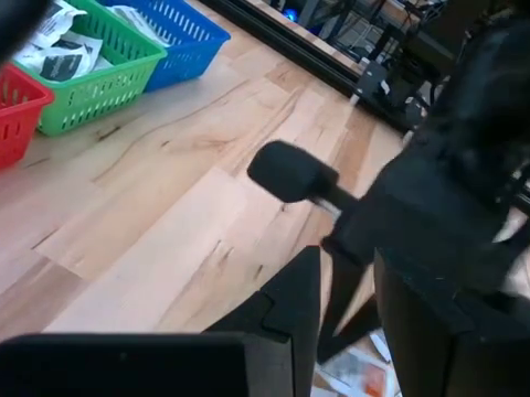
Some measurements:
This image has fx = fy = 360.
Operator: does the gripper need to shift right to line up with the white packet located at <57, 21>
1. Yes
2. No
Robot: 2. No
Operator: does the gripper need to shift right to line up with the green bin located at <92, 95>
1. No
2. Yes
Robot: 1. No
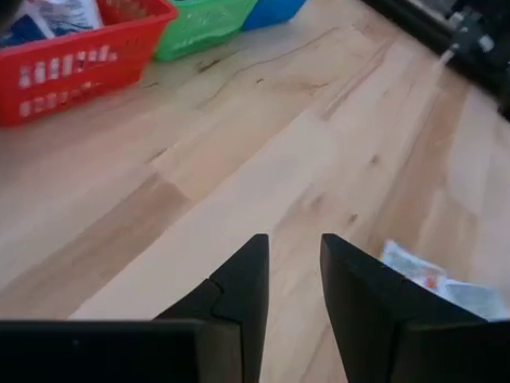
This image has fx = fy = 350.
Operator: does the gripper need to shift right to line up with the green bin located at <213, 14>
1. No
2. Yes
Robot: 1. No
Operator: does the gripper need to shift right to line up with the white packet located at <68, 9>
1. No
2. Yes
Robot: 1. No
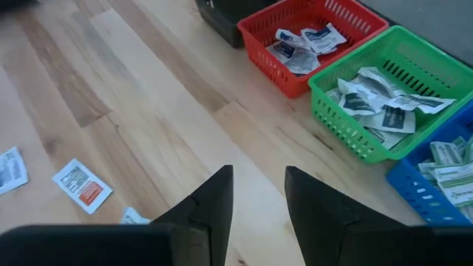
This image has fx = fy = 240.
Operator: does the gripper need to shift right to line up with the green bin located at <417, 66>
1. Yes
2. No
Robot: 1. Yes
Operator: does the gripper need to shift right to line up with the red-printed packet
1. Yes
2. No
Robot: 2. No
